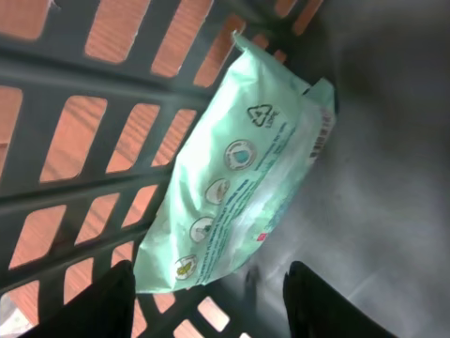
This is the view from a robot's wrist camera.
The true length of the pale green packet at (247, 154), not its pixel size, is 103 mm.
The pale green packet at (247, 154) appears at a camera distance of 121 mm.
